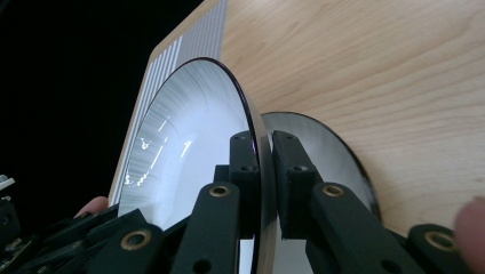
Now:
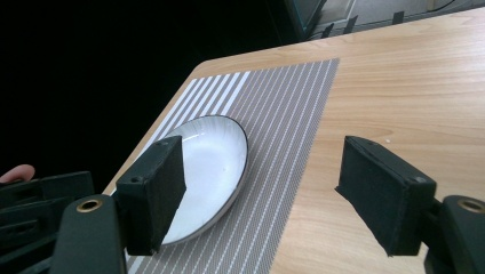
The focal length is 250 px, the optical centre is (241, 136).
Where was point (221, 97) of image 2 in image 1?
[169, 62]
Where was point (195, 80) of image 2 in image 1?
[152, 63]
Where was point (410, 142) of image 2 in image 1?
[264, 16]
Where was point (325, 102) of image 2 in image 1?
[224, 24]
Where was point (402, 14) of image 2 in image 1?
out of view
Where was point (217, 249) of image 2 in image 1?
hidden
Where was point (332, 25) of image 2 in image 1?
out of view
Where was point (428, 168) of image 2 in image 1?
[273, 24]
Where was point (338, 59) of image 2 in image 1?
out of view
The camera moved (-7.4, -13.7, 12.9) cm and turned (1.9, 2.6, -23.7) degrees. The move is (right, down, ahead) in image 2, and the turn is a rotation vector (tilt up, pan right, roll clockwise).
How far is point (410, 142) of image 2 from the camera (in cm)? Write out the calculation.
Same point in image 1: (264, 16)
Lens distortion: small
Corrected for the turn = (264, 16) rotated by (-1.9, -2.6, 23.7) degrees = (296, 43)
Parallax in x = 296 - 410 = -114 px
Pixels from centre = 296 - 241 = 55 px
Depth = (focal length × move right - pixels from centre × move ahead) / parallax = (250 × (-7.4) - 55 × 12.9) / (-114) = (-1850 - 709.5) / (-114) = -2559.5 / (-114) = 22.5 cm
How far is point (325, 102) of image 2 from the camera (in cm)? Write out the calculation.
Same point in image 1: (224, 24)
Lens distortion: small
Corrected for the turn = (224, 24) rotated by (-1.9, -2.6, 23.7) degrees = (257, 34)
Parallax in x = 257 - 325 = -68 px
Pixels from centre = 257 - 241 = 16 px
Depth = (focal length × move right - pixels from centre × move ahead) / parallax = (250 × (-7.4) - 16 × 12.9) / (-68) = (-1850 - 206.4) / (-68) = -2056.4 / (-68) = 30.2 cm
